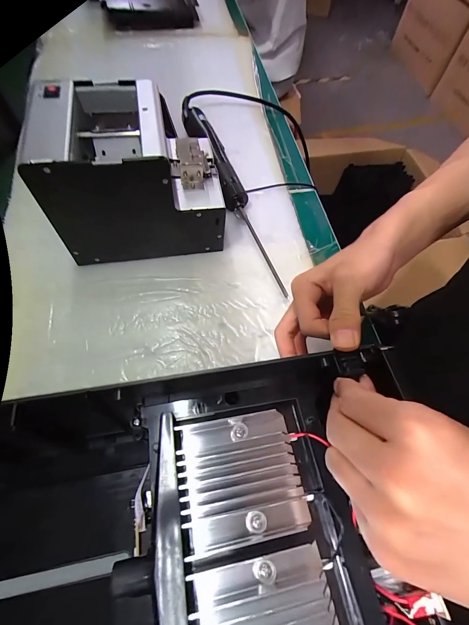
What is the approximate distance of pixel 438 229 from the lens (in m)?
0.271

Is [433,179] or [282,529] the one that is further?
[433,179]

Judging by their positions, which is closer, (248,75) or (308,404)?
(308,404)

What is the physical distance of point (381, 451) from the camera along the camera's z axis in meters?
0.129

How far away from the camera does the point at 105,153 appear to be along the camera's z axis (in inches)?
12.16

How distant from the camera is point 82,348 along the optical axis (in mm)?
325

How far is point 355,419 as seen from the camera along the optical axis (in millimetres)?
150

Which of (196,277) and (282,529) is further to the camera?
(196,277)

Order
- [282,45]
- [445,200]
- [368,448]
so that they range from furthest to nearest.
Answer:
[282,45]
[445,200]
[368,448]

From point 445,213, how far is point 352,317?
0.498 ft

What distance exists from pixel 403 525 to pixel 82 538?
0.813 feet

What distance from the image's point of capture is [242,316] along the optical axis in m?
0.354

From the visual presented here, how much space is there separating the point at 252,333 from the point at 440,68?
2509 mm

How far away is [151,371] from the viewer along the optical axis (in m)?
0.316

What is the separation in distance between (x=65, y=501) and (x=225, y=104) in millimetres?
601

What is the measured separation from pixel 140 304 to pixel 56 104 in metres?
0.209

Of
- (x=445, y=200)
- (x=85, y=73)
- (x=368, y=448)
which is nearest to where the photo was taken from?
(x=368, y=448)

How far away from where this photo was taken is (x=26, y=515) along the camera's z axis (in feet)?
0.820

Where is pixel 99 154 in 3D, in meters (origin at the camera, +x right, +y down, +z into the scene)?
(-0.138, -0.161, 0.307)

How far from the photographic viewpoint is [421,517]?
110mm

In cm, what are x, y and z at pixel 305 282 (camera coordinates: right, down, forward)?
(6.0, -2.6, 25.4)

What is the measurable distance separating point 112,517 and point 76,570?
3.9 cm

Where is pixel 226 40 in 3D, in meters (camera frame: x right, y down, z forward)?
(-0.016, -0.583, 0.645)
